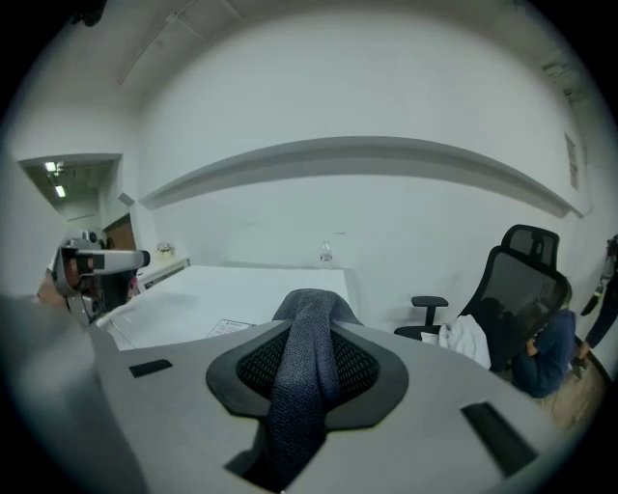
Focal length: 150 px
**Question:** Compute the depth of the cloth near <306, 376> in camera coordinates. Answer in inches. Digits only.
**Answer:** 3

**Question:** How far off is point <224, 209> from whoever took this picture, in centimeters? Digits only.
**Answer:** 101

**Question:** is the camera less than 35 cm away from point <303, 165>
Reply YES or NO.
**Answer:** NO

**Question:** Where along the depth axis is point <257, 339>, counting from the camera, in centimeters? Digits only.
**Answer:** 7

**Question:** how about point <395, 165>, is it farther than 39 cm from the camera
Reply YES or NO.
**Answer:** YES

